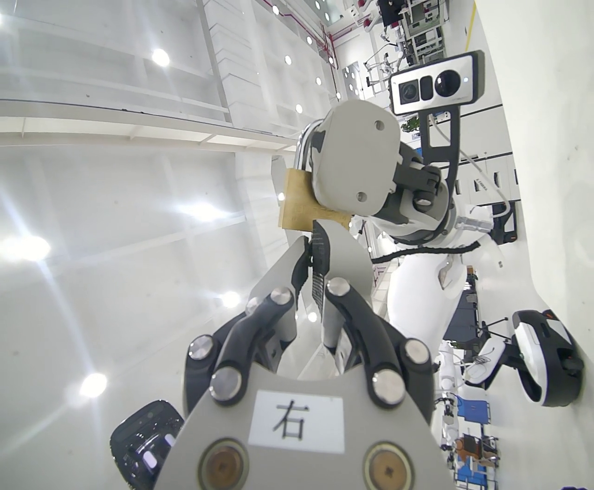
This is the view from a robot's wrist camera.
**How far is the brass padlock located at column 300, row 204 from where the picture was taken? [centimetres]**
It's about 13.2 cm away.

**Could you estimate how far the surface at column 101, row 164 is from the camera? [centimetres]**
The surface at column 101, row 164 sits about 218.7 cm away.

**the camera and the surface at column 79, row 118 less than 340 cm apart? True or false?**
true

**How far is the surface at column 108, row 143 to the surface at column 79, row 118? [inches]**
About 21.4 in apart.

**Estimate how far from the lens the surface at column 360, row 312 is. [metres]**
0.082 m.

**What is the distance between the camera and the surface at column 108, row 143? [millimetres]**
It's 2106 mm away.

